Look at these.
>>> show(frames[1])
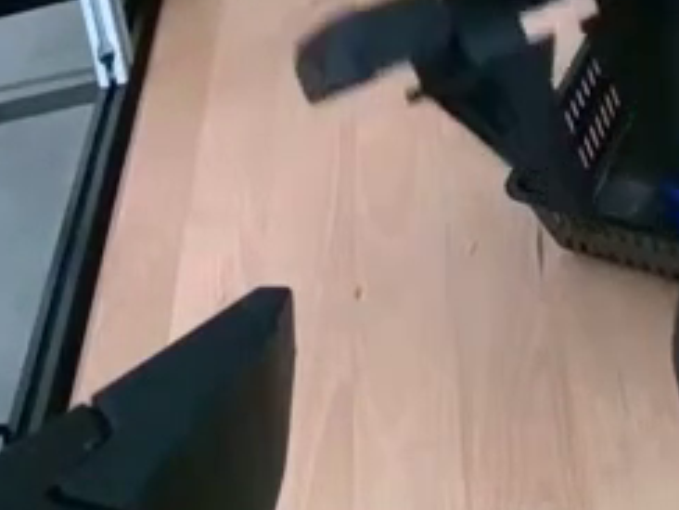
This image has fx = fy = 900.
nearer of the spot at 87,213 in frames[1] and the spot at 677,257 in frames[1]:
The spot at 677,257 in frames[1]
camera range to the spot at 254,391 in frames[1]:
3 in
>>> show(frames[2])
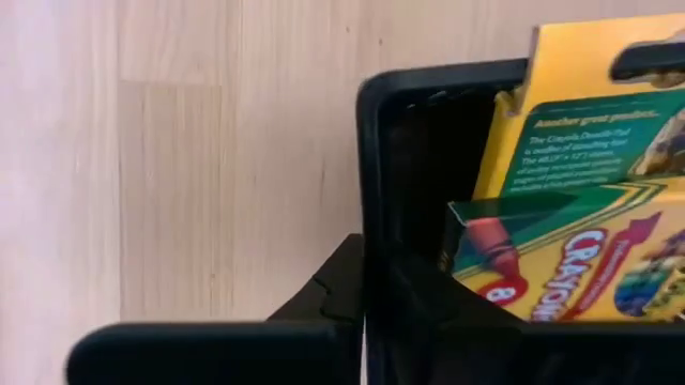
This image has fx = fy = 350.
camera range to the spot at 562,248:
4 in
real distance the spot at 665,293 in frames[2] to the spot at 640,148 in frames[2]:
2 in
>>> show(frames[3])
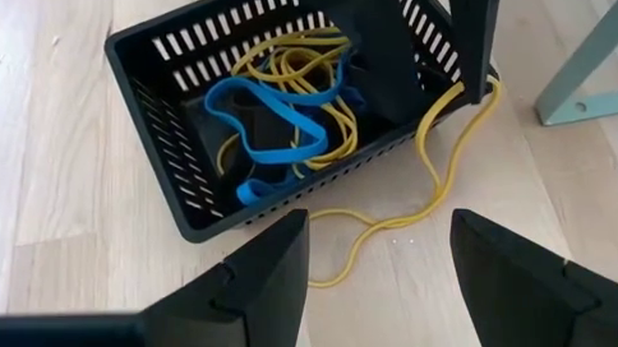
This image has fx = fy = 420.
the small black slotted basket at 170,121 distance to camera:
9 in
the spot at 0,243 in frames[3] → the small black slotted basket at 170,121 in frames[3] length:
4 in
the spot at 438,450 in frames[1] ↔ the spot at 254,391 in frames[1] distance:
12 in
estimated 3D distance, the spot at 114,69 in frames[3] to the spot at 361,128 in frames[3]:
5 in
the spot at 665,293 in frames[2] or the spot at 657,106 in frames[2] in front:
The spot at 657,106 in frames[2]
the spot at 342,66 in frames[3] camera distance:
9 in
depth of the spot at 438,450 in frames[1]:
15 in
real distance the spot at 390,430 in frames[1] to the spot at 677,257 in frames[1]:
5 in
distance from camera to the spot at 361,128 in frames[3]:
9 in
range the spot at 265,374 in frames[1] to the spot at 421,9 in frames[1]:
7 in
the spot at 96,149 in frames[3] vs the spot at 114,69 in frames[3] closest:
The spot at 114,69 in frames[3]
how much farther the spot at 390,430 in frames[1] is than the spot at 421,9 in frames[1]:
5 in
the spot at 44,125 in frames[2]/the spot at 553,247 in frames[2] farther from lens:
The spot at 44,125 in frames[2]
